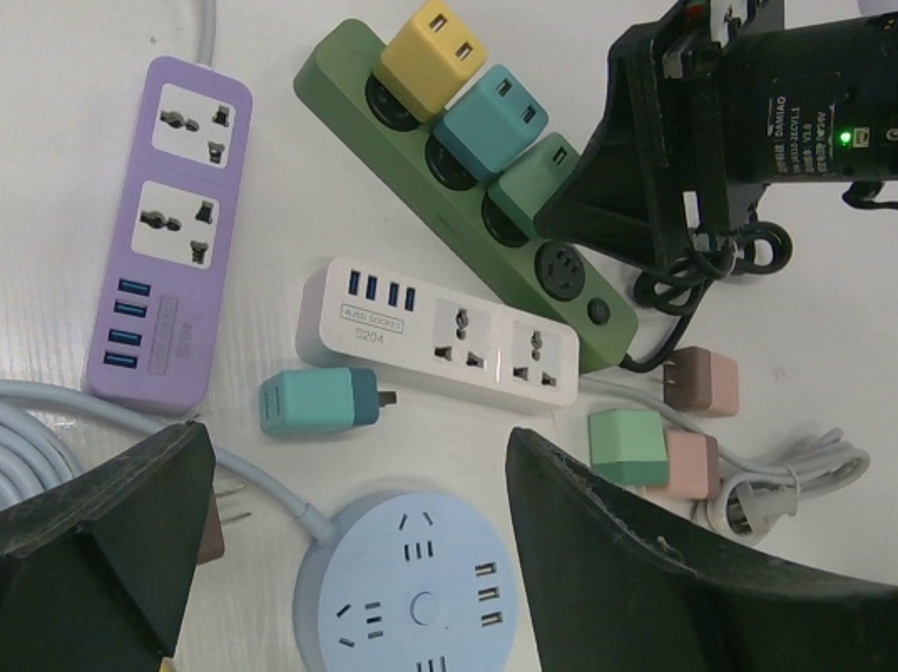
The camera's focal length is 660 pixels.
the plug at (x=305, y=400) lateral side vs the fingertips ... left
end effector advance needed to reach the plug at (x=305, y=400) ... 85mm
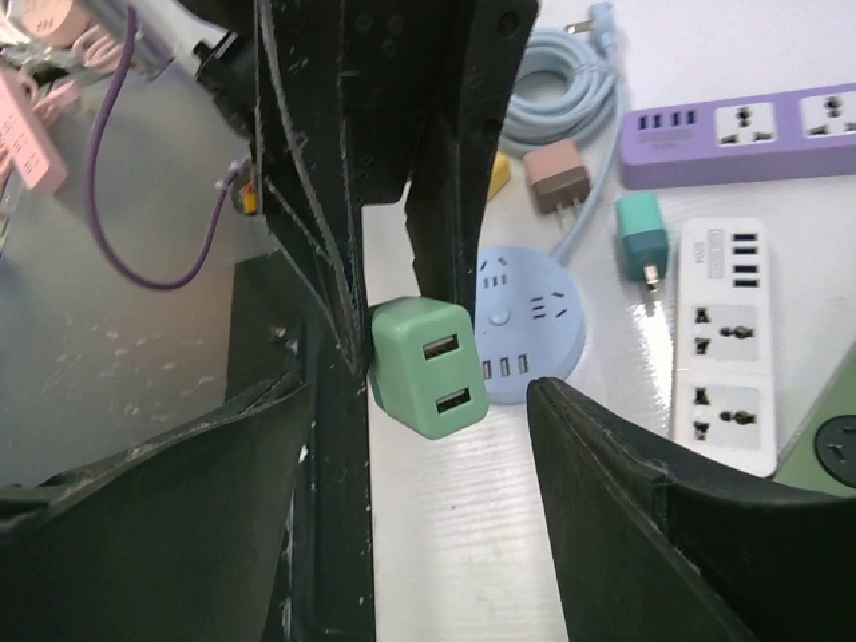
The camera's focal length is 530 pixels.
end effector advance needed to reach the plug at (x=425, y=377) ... 7mm
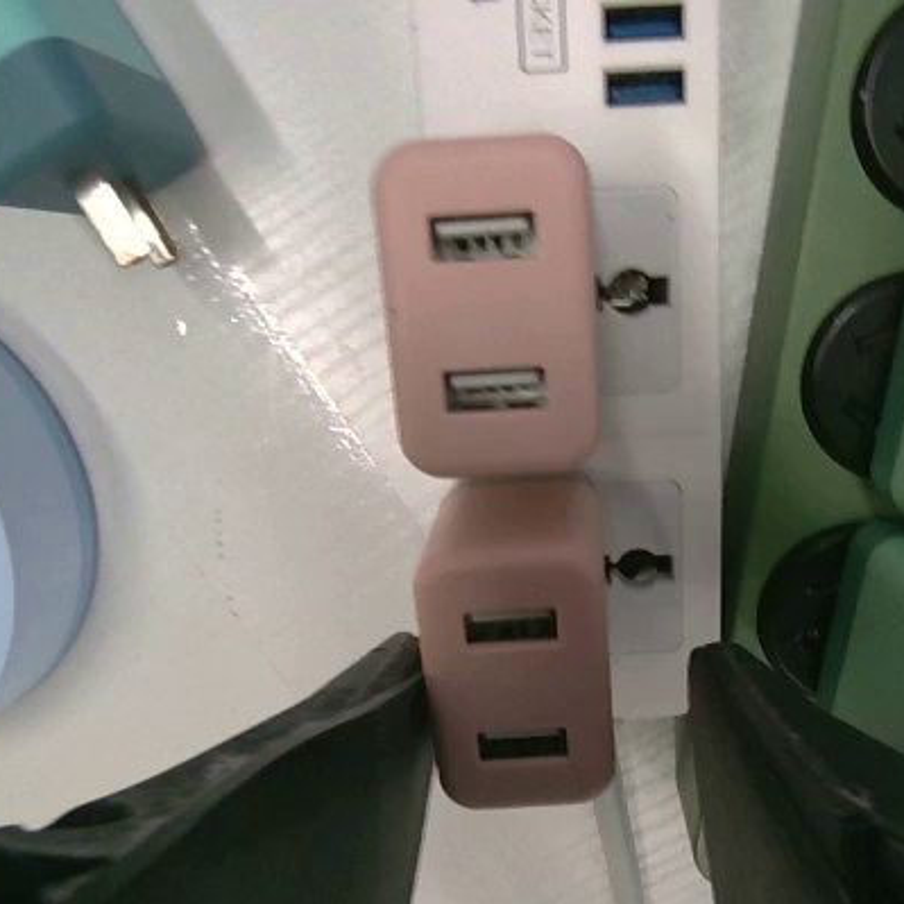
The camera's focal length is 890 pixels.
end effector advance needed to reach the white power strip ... 63mm
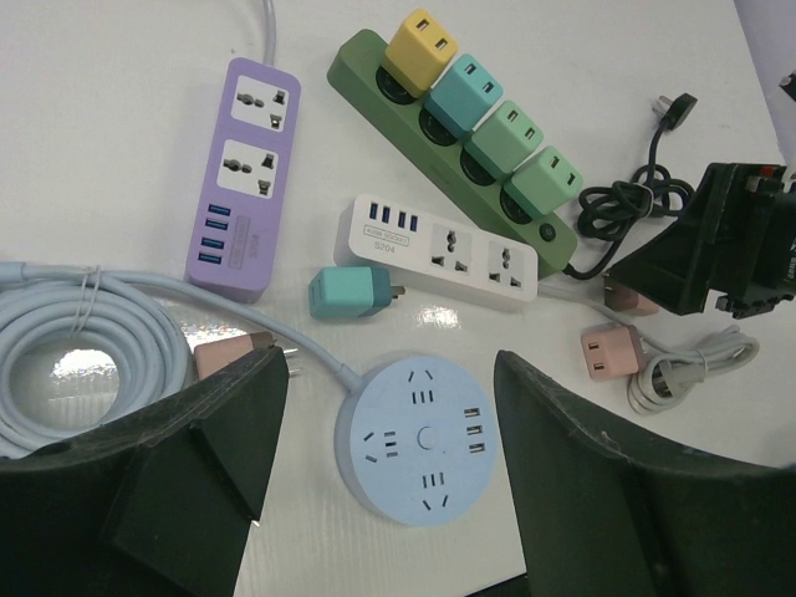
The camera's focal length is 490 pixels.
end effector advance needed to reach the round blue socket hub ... 49mm
